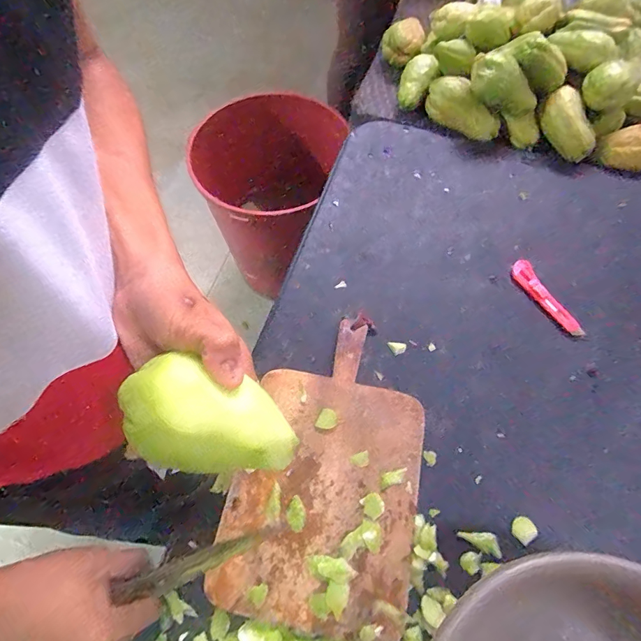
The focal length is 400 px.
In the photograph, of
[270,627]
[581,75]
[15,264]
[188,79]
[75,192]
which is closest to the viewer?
[15,264]

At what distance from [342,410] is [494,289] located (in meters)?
0.33

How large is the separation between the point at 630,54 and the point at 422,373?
0.76m

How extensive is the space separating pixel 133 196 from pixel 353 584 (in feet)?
1.55

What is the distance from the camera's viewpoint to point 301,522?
50.1 centimetres

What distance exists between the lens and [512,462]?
55.9 centimetres

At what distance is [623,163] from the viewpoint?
0.73 m

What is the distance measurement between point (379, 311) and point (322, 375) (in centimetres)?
14.7

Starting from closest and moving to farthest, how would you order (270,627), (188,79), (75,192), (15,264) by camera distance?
(15,264) → (75,192) → (270,627) → (188,79)

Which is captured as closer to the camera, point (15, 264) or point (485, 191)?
point (15, 264)

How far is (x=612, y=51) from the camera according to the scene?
73.7 cm

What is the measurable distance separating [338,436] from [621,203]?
2.083 ft

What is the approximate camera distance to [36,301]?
0.752 ft

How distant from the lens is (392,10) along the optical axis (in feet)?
4.20

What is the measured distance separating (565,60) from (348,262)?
1.792 feet

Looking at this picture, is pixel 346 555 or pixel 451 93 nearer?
pixel 346 555

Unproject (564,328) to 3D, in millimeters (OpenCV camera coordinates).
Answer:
(381, 13, 628)

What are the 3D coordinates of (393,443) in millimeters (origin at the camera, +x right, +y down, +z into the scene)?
(97, 164, 537)

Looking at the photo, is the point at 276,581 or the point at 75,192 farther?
the point at 276,581

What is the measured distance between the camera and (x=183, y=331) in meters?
0.25

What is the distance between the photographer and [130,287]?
27.9cm

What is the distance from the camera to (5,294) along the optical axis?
0.715 ft

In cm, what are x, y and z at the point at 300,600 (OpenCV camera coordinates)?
(-2.3, 32.4, 46.6)
